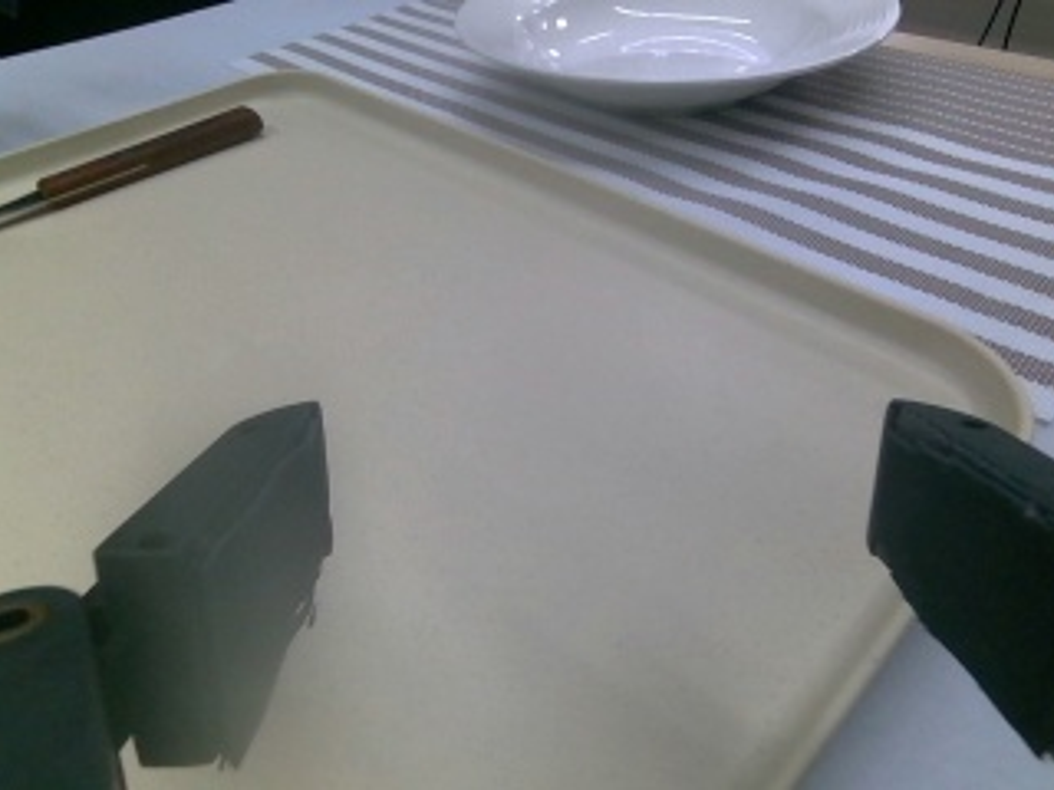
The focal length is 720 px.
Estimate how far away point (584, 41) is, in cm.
39.4
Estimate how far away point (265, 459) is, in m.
0.079
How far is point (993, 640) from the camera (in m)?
0.076
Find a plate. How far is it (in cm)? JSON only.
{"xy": [657, 57], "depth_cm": 37.2}
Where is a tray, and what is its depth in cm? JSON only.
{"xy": [610, 613], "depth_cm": 14.8}
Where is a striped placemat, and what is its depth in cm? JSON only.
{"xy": [976, 189], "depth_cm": 27.1}
